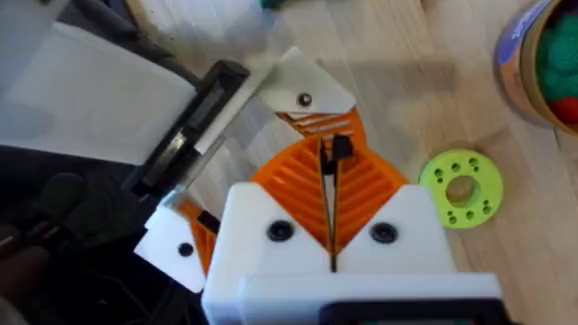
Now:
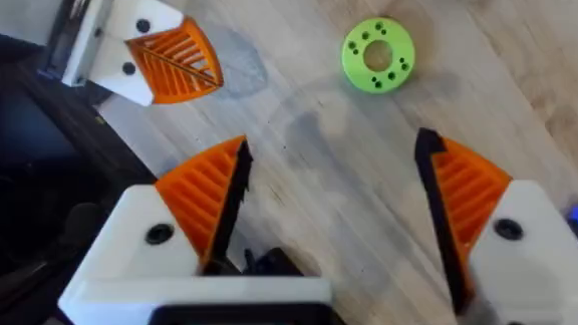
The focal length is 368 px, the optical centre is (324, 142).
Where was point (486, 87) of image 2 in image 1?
[560, 249]
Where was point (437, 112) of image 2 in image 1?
[501, 260]
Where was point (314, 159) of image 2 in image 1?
hidden
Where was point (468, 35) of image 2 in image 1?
[558, 192]
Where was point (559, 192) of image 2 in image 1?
out of view
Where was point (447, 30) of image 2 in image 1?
[538, 180]
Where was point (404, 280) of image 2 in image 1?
out of view
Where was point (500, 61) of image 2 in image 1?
out of view
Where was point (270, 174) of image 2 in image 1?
hidden
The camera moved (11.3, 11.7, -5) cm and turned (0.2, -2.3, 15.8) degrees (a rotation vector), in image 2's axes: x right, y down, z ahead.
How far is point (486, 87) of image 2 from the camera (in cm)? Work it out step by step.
Match in image 1: (560, 249)
Lens distortion: small
Corrected for the turn = (560, 249) rotated by (-0.2, 2.3, -15.8) degrees = (603, 181)
Disparity in x = 603 - 486 = 117 px
Pixels from centre = 603 - 324 = 279 px
Depth = (focal length × move right - pixels from centre × move ahead) / disparity = (368 × 11.3 - 279 × (-5)) / 117 = (4158.4 - (-1395)) / 117 = 5553.4 / 117 = 47.5 cm
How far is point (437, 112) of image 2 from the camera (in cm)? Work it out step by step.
Match in image 1: (501, 260)
Lens distortion: small
Corrected for the turn = (501, 260) rotated by (-0.2, 2.3, -15.8) degrees = (546, 208)
Disparity in x = 546 - 437 = 109 px
Pixels from centre = 546 - 324 = 222 px
Depth = (focal length × move right - pixels from centre × move ahead) / disparity = (368 × 11.3 - 222 × (-5)) / 109 = (4158.4 - (-1110)) / 109 = 5268.4 / 109 = 48.3 cm
